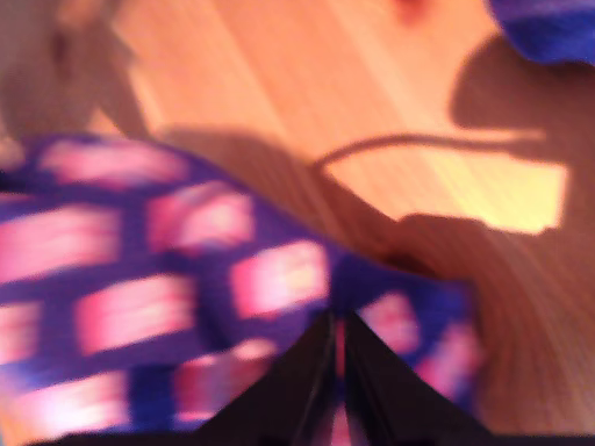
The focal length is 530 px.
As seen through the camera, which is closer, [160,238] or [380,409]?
[380,409]

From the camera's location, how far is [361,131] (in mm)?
182

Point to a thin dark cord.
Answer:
(411, 141)

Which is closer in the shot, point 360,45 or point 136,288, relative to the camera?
point 136,288

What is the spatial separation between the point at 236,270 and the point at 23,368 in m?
0.054

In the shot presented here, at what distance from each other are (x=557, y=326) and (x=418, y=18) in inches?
4.17

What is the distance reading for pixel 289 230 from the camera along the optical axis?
14.0 centimetres

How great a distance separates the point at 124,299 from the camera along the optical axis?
0.446ft

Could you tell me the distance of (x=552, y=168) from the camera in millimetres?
149

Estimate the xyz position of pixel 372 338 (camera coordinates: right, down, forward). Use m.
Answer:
(0.016, 0.025, 0.112)

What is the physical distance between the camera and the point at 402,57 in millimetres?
174

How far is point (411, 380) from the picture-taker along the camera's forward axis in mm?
94

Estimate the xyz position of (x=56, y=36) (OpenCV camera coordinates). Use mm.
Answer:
(-121, -95, 276)

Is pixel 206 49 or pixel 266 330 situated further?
pixel 206 49

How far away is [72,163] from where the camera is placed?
0.524ft

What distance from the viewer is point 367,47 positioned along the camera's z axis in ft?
0.595

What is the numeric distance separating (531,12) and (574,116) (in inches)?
1.38
